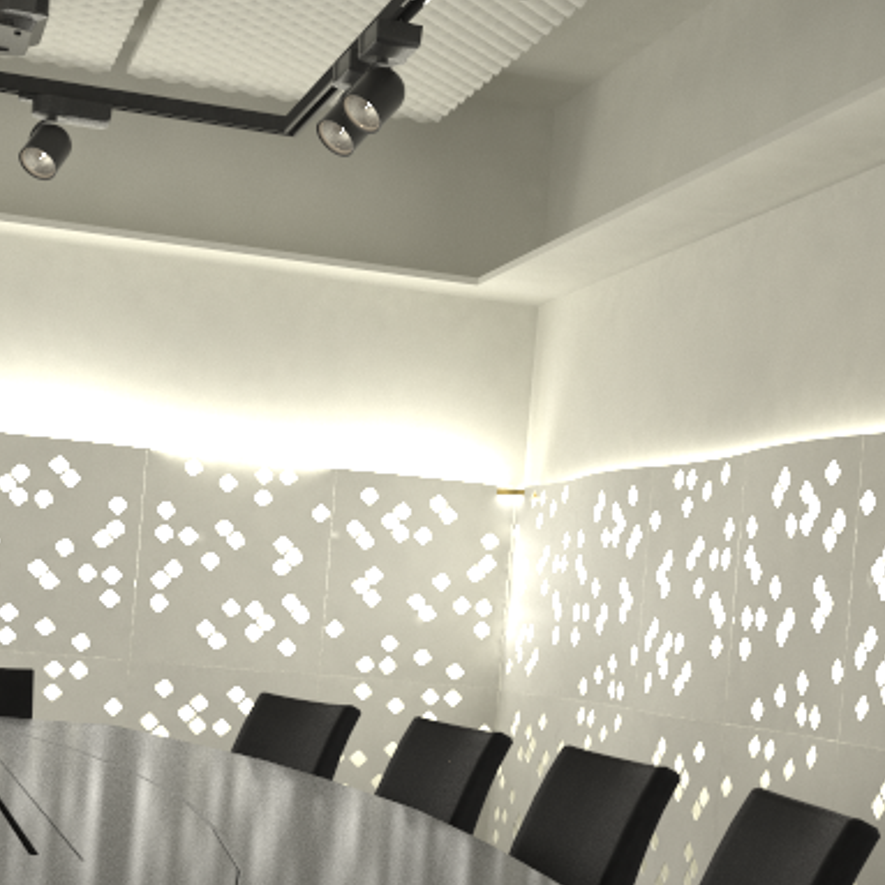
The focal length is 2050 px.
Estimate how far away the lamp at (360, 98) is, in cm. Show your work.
Opposite edges: (378, 66), (336, 155)
True size: about 20.0 cm
Size in the image = sqrt((378 - 336)^2 + (155 - 66)^2) = 98 px
Distance from the camera = focal length * true size / size in the image = 2050 * 20.0 / 98 = 418.4 cm
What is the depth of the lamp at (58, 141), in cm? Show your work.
Opposite edges: (63, 97), (43, 181)
True size: about 19.8 cm
Size in the image = sqrt((63 - 43)^2 + (181 - 97)^2) = 86 px
Distance from the camera = focal length * true size / size in the image = 2050 * 19.8 / 86 = 472.0 cm
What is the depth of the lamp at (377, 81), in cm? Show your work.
Opposite edges: (396, 18), (363, 133)
True size: about 23.2 cm
Size in the image = sqrt((396 - 363)^2 + (133 - 18)^2) = 120 px
Distance from the camera = focal length * true size / size in the image = 2050 * 23.2 / 120 = 396.3 cm
